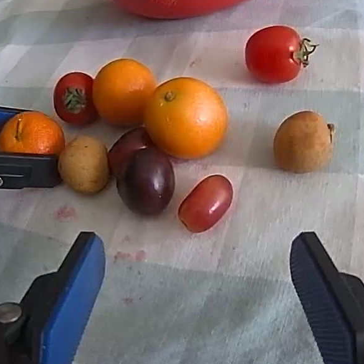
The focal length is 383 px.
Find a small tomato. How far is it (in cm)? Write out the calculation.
Location: (206, 202)
Endpoints: (184, 225), (229, 181)
Span in pixels = sqrt((229 - 184)^2 + (225 - 181)^2) = 63 px
Real span ≈ 2.7 cm
Depth = focal length * real span / span in pixels = 383 * 2.7 / 63 = 16.4 cm
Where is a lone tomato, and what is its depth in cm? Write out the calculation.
Location: (273, 53)
Endpoints: (252, 34), (298, 72)
Span in pixels = sqrt((298 - 252)^2 + (72 - 34)^2) = 60 px
Real span ≈ 3.2 cm
Depth = focal length * real span / span in pixels = 383 * 3.2 / 60 = 20.4 cm
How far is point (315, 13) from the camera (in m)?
0.242
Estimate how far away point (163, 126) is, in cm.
16.9
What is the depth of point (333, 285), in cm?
8.0
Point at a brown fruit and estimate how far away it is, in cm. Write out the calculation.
Location: (302, 141)
Endpoints: (301, 173), (304, 110)
Span in pixels = sqrt((304 - 301)^2 + (173 - 110)^2) = 63 px
Real span ≈ 2.7 cm
Depth = focal length * real span / span in pixels = 383 * 2.7 / 63 = 16.4 cm
